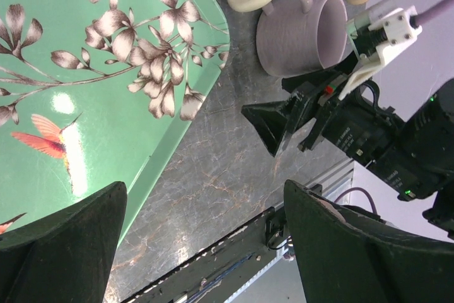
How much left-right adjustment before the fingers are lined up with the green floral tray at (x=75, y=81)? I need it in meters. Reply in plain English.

My estimate is 0.106 meters left.

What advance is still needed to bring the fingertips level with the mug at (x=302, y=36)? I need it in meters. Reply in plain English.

The mug at (x=302, y=36): 0.233 meters.

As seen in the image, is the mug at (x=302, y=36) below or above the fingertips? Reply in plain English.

The mug at (x=302, y=36) appears above the fingertips in the image.

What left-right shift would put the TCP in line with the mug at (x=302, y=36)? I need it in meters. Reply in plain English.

Should be 0.118 meters right.

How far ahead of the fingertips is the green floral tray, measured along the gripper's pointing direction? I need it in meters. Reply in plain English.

Close to 0.108 meters.

